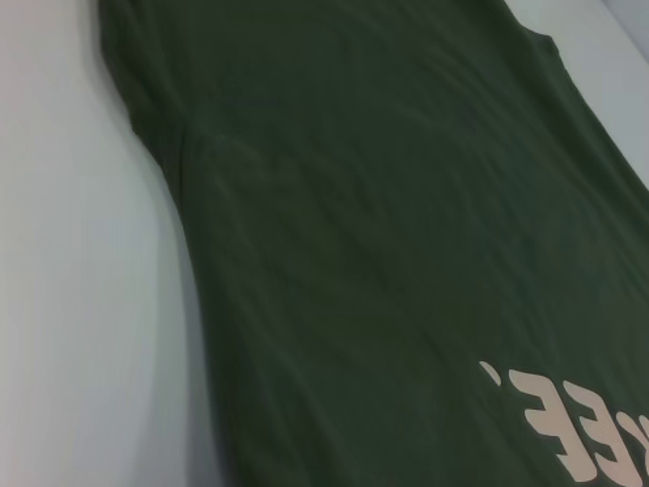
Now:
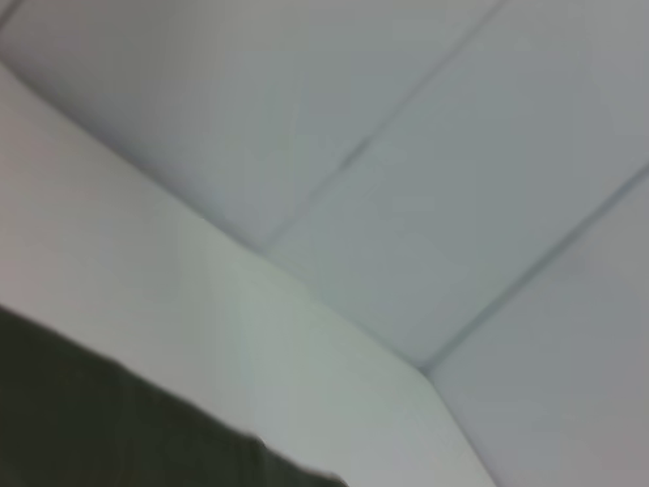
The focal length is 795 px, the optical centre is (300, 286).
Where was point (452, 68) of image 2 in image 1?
out of view
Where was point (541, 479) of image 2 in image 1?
out of view
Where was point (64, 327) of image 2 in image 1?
out of view
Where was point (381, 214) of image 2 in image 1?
out of view
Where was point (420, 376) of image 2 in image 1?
out of view
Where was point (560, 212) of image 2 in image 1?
out of view
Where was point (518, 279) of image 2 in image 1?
out of view
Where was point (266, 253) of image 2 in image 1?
out of view
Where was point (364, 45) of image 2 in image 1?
out of view
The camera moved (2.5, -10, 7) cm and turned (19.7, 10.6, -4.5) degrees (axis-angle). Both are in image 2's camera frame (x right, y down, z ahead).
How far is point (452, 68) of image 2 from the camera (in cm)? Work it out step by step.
Match in image 1: out of view, so can't triangulate
Estimated depth ≈ 95.2 cm
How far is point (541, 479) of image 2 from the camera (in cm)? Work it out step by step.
Match in image 1: out of view, so can't triangulate
Estimated depth ≈ 106.3 cm
